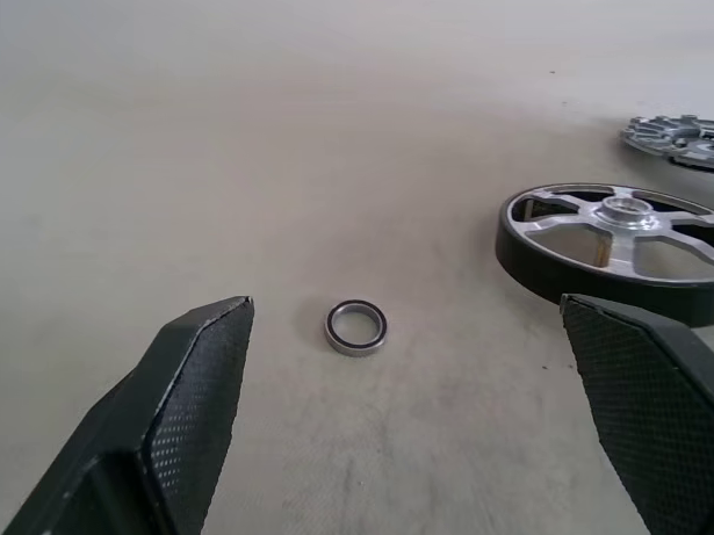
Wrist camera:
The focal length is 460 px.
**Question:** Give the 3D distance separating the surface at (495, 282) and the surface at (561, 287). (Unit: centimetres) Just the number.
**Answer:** 3.3

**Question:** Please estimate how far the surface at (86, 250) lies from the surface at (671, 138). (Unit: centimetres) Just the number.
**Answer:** 29.3

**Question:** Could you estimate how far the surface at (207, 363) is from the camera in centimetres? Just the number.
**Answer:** 7.6

